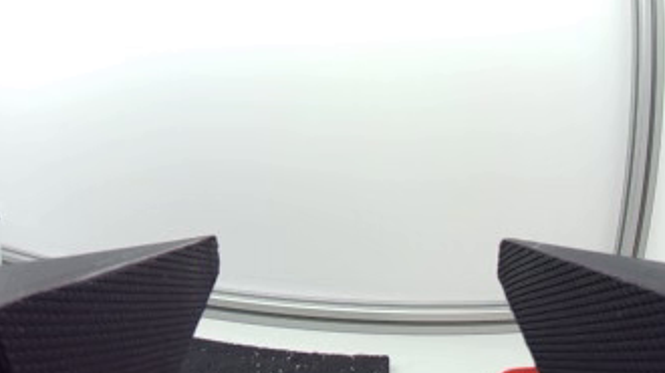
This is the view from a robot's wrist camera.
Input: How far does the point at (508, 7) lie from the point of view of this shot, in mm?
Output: 574 mm
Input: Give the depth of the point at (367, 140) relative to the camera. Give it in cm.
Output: 64.3 cm
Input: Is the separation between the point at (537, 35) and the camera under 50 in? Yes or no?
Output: yes
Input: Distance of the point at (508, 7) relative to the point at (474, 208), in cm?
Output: 29.5 cm
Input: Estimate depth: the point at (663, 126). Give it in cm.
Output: 52.3 cm
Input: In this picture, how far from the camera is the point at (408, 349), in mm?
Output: 606 mm
